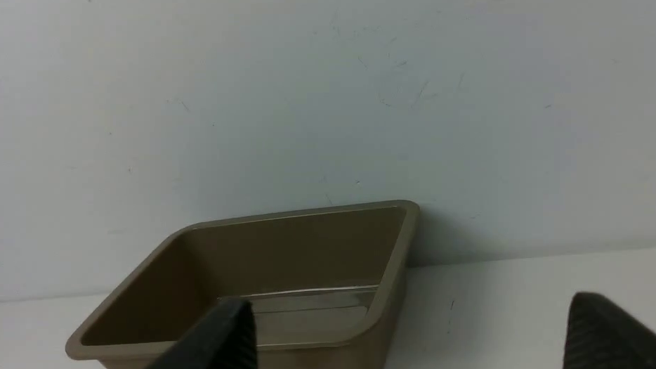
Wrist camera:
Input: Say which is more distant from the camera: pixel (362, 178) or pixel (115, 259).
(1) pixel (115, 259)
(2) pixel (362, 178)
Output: 1
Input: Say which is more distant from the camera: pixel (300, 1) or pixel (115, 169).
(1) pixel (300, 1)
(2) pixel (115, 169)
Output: 2
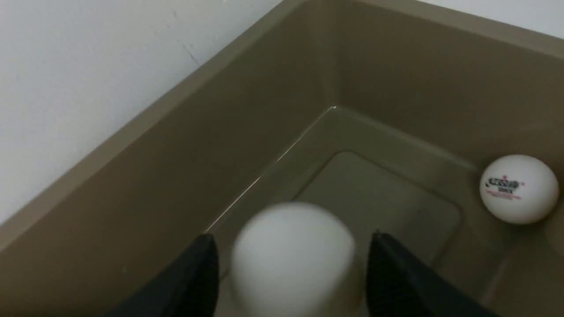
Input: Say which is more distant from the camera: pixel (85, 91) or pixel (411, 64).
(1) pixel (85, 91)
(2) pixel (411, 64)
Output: 2
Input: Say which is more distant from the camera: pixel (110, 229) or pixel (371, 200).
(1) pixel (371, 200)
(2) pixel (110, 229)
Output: 1
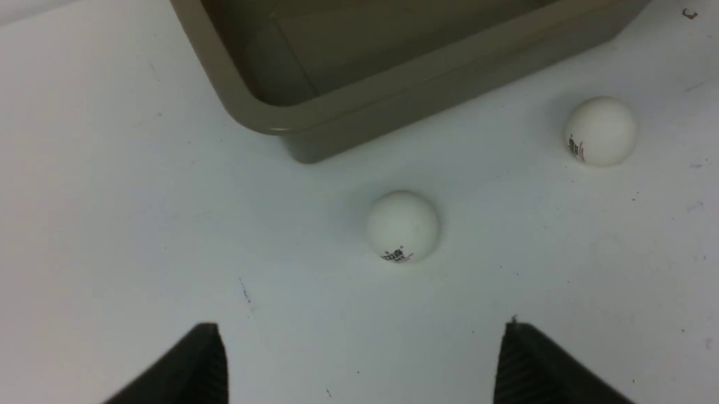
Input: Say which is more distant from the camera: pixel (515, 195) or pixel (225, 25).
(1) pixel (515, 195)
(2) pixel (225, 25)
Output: 2
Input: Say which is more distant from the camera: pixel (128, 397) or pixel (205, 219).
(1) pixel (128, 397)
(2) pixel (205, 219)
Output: 2
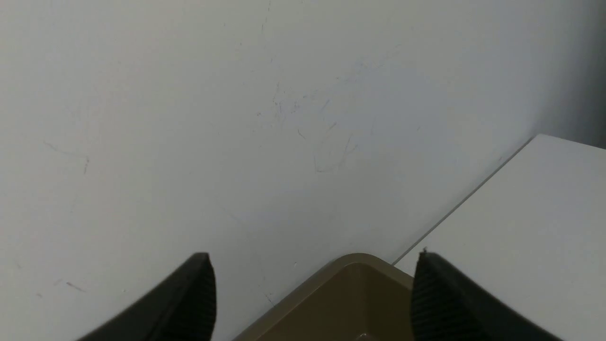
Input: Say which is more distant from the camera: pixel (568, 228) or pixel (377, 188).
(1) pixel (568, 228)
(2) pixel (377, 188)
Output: 1
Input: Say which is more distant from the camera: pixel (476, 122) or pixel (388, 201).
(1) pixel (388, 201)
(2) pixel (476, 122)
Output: 2
